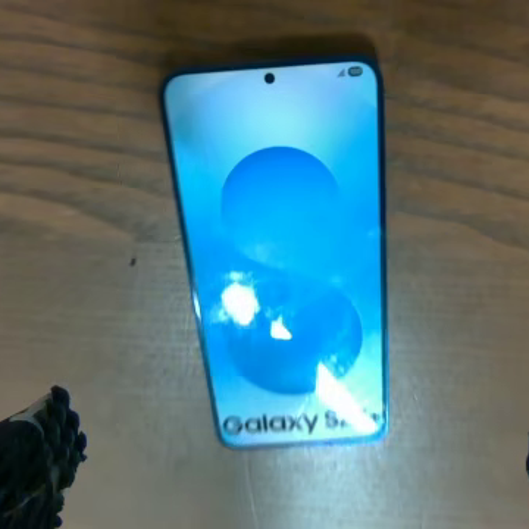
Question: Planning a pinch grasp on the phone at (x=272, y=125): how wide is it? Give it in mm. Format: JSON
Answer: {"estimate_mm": 74}

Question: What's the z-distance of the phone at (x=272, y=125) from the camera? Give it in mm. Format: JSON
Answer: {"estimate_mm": 161}

